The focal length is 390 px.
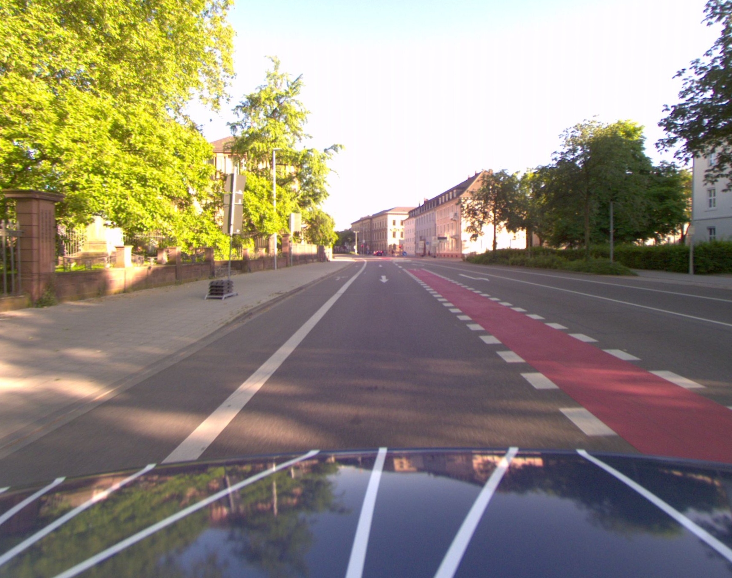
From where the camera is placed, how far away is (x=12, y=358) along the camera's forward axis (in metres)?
6.15

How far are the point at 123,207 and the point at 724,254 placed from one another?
29.4 m

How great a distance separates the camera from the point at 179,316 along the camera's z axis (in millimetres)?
9463

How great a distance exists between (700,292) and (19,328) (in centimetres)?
1970

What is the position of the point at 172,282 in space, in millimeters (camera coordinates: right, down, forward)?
(-7378, -323, 15246)

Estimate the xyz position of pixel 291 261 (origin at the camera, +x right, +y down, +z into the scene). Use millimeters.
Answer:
(-6168, -2460, 32781)

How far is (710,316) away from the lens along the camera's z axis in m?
8.48

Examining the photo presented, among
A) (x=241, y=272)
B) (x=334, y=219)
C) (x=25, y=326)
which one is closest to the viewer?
(x=25, y=326)

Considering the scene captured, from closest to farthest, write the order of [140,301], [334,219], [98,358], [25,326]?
[98,358]
[25,326]
[140,301]
[334,219]

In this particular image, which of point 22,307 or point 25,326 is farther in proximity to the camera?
point 22,307

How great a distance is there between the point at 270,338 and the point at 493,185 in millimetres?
37227

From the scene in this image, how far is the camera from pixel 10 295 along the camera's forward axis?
934 centimetres

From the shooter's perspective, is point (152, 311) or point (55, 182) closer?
point (152, 311)

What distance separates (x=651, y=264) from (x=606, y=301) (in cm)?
1923

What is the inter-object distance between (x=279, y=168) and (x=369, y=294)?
37.3 meters

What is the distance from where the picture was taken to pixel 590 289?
1453cm

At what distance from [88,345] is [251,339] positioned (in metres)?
2.66

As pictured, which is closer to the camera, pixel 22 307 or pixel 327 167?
pixel 22 307

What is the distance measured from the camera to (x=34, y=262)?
9309 mm

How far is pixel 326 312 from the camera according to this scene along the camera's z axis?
10368 mm

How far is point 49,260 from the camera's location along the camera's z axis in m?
9.66

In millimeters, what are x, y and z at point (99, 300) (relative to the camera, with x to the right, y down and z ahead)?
(-7582, 277, 11497)

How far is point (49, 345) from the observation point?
6.98 metres
